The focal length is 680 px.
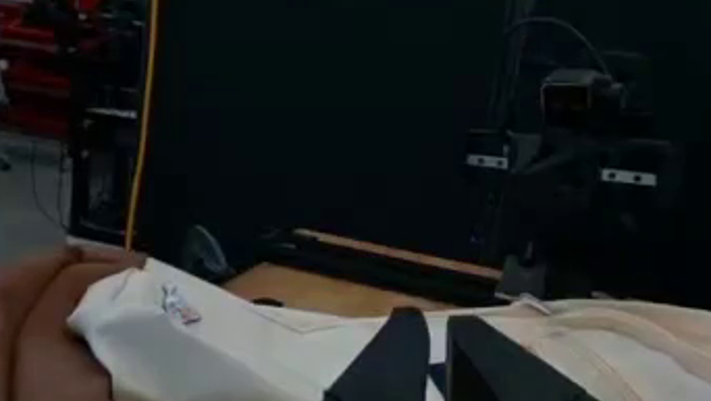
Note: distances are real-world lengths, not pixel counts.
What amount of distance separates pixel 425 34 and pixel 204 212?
2.208 feet

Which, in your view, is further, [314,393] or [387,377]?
[314,393]

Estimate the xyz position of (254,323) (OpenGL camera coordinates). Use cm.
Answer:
(-6.5, -7.9, -43.3)

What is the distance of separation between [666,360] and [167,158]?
140.6cm

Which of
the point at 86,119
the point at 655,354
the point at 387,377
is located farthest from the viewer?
the point at 86,119

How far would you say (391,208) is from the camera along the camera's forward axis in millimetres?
1423

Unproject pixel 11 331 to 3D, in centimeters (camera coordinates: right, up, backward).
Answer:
(-15.5, -5.9, -29.9)

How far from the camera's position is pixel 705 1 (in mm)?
1276

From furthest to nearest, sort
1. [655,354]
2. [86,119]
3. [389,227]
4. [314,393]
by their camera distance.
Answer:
[86,119], [389,227], [655,354], [314,393]

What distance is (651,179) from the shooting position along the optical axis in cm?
55.2

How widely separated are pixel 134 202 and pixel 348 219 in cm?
58.7

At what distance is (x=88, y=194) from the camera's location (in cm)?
340.9

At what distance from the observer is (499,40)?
1319 mm

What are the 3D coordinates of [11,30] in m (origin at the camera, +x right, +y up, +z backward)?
(-2.404, 1.188, -4.722)

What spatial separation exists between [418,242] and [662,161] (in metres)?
0.874

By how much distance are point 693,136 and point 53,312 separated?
4.155 ft

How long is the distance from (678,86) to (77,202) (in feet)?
9.601

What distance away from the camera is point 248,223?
1576mm

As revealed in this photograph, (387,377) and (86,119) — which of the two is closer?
(387,377)

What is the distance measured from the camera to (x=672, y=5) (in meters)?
1.297

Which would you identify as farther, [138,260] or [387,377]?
[138,260]

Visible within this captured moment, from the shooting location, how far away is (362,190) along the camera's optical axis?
144.6 centimetres

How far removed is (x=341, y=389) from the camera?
74mm
